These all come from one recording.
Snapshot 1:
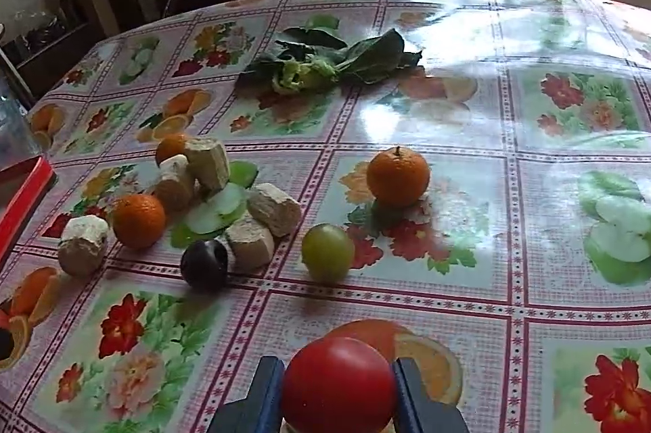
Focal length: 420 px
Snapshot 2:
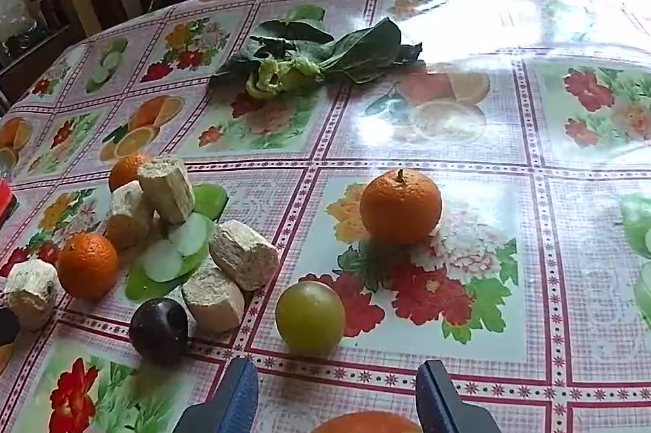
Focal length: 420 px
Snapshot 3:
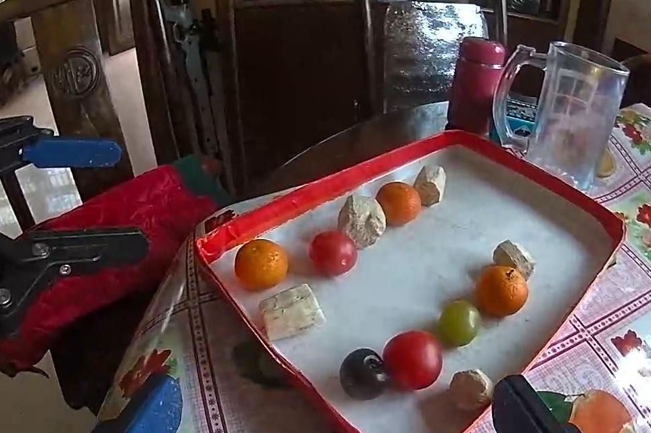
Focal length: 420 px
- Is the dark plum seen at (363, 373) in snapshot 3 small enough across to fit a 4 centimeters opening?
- yep
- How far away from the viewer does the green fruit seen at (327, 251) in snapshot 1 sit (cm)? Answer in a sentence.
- In camera coordinates, the green fruit seen at (327, 251) in snapshot 1 has a depth of 19.7 centimeters.
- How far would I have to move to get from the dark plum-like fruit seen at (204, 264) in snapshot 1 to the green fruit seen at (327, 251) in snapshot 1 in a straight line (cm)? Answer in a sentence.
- The actual distance between the dark plum-like fruit seen at (204, 264) in snapshot 1 and the green fruit seen at (327, 251) in snapshot 1 is close to 6.6 centimeters.
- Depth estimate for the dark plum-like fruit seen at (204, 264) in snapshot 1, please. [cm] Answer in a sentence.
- The range from the camera to the dark plum-like fruit seen at (204, 264) in snapshot 1 is 20.9 centimeters.
